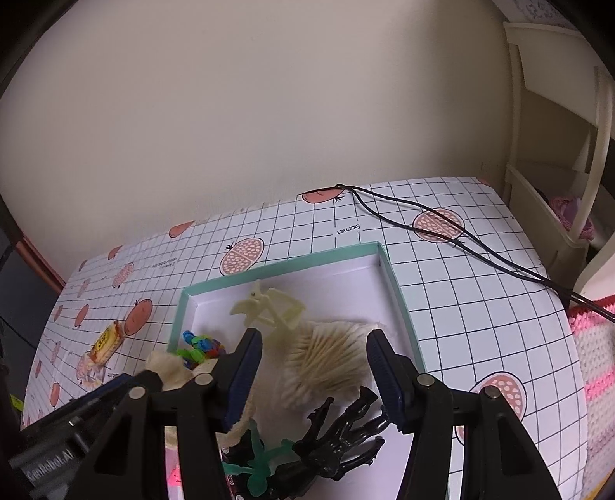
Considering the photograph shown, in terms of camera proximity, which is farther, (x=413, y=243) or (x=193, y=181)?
(x=193, y=181)

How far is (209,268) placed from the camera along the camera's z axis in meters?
0.319

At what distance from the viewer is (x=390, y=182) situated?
34.0 cm

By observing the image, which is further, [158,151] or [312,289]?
[158,151]

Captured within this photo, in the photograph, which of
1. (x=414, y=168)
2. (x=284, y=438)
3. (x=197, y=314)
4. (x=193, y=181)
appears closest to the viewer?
(x=284, y=438)

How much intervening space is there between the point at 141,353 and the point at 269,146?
1.221 ft

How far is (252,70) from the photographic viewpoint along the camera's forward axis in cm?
28.6

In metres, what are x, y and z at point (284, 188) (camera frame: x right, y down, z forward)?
(-0.042, -0.113, 0.426)

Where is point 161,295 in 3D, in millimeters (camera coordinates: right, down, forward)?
(-223, 64, 312)

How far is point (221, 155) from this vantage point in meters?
0.389

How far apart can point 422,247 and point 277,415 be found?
22.2 centimetres

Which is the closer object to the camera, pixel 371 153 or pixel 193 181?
pixel 371 153

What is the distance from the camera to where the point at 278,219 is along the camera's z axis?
35.2cm

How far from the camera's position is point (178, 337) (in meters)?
0.220

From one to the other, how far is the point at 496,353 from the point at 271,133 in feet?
1.363

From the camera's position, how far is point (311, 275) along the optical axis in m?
0.247

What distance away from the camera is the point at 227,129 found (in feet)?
1.168

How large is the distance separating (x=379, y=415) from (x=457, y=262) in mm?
171

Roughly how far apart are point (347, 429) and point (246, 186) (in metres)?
0.412

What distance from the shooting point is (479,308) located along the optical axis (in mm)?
174

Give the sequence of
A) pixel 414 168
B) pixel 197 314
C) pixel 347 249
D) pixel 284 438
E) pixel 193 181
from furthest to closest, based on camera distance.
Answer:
1. pixel 193 181
2. pixel 414 168
3. pixel 197 314
4. pixel 347 249
5. pixel 284 438

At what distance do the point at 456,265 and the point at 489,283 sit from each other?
0.041m

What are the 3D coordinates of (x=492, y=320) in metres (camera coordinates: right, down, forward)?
(0.167, 0.059, 0.161)
